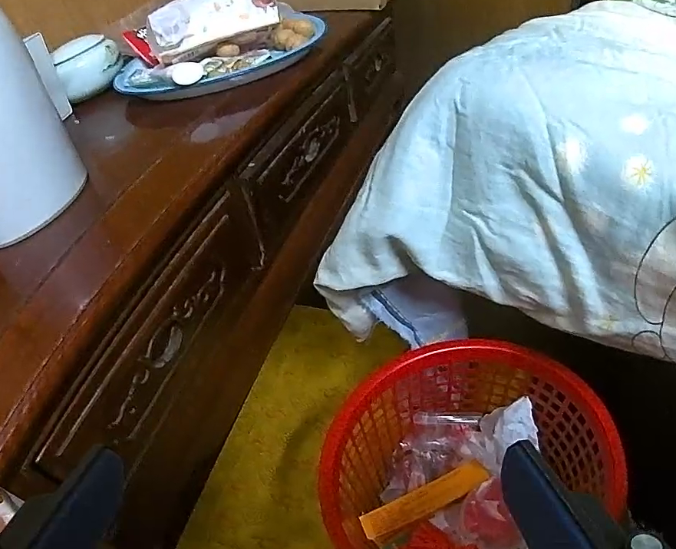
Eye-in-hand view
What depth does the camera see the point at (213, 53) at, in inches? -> about 23.4 in
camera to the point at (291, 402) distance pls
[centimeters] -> about 52.9 cm
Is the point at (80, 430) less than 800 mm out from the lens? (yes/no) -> yes
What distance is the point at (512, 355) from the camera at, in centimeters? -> about 34.0 cm
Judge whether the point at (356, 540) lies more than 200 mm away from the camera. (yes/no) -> yes
